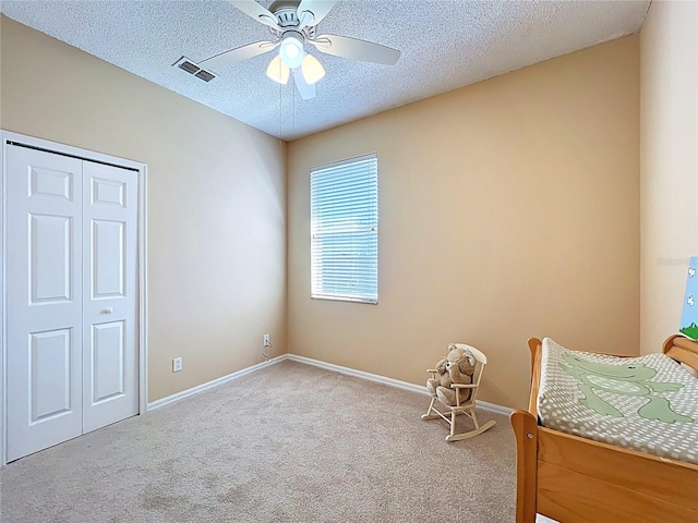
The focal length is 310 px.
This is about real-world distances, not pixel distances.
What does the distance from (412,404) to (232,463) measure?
1.51 meters

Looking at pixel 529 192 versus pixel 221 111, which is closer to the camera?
pixel 529 192

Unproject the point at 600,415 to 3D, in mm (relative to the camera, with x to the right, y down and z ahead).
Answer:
(625, 384, 781)

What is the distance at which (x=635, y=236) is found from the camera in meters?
2.09

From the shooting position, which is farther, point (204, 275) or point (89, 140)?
point (204, 275)

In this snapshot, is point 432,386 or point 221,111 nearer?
point 432,386

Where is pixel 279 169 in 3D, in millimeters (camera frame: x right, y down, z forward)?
(-871, -1158, 3949)

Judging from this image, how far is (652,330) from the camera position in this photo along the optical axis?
1843 millimetres

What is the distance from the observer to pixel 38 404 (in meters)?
2.09

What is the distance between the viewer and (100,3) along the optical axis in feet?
6.05

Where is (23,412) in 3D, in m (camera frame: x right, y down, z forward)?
(-2.10, 0.97, 2.03)

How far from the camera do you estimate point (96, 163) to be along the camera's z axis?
239 centimetres

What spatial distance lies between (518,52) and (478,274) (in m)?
1.68

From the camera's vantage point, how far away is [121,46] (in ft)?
7.30

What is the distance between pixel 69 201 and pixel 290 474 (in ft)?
7.82

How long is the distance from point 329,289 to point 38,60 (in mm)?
2955

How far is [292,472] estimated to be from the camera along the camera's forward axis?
188cm

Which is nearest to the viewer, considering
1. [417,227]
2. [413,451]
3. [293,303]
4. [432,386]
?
[413,451]

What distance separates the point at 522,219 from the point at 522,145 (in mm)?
584

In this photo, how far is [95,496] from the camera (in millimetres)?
1690

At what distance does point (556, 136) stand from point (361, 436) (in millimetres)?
2632

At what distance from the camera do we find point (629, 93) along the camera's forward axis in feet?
6.85

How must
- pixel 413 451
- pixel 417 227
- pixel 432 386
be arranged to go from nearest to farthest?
pixel 413 451 → pixel 432 386 → pixel 417 227
